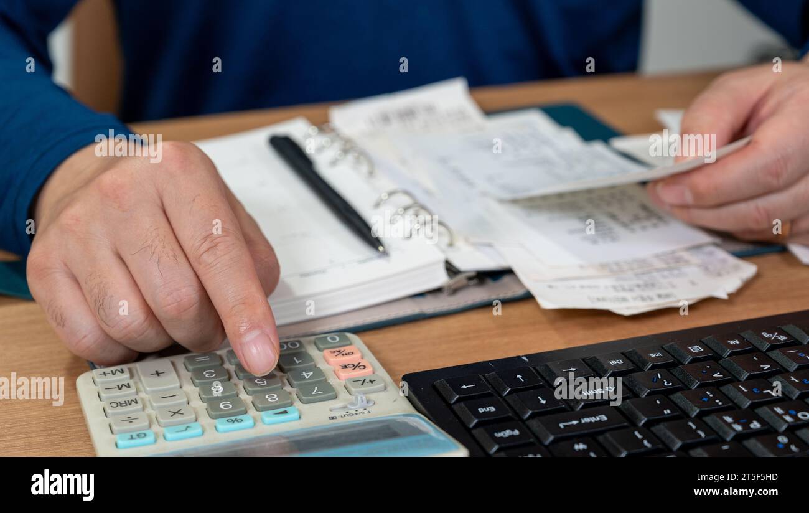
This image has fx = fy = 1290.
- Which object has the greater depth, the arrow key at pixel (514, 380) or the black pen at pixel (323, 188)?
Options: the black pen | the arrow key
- the black pen
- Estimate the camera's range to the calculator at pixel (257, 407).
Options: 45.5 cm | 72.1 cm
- 45.5 cm
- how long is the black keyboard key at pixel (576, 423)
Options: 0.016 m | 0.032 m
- 0.032 m
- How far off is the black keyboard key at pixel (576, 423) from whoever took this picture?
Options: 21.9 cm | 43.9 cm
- 43.9 cm
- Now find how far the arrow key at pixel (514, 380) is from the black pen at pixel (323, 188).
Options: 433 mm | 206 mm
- 206 mm
